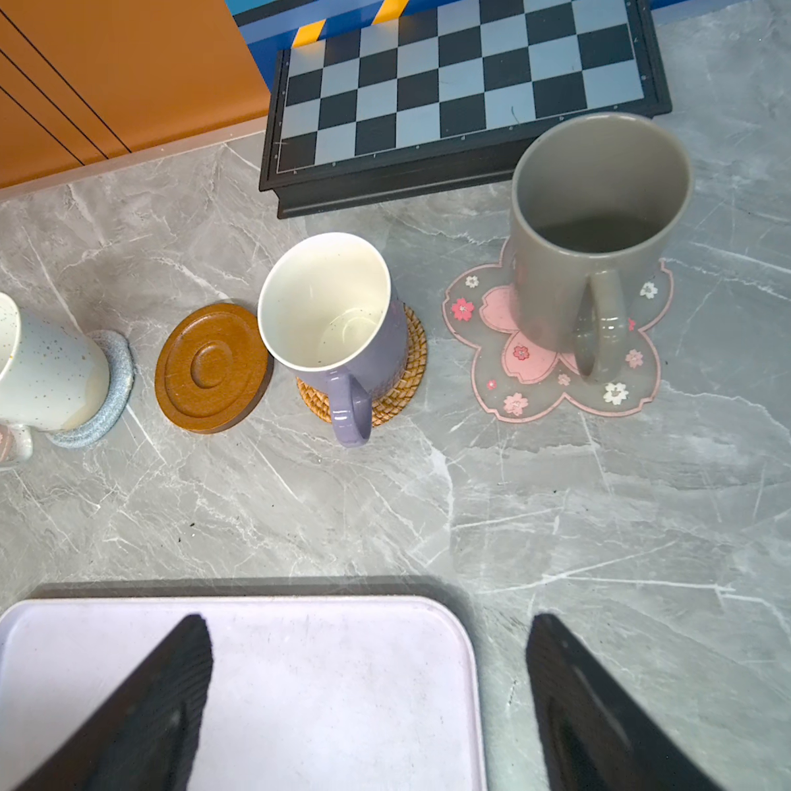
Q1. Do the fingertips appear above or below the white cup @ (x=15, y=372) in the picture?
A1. Below

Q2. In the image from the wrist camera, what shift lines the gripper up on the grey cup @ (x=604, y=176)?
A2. Right by 13.8 cm and up by 7.2 cm

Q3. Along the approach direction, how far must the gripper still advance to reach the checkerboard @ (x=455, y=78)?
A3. Approx. 36.9 cm

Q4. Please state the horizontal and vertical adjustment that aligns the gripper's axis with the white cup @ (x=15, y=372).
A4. Left by 25.1 cm and down by 5.1 cm

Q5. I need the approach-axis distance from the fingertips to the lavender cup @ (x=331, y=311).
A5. Approx. 26.3 cm

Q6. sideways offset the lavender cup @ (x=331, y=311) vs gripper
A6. Left by 2.3 cm

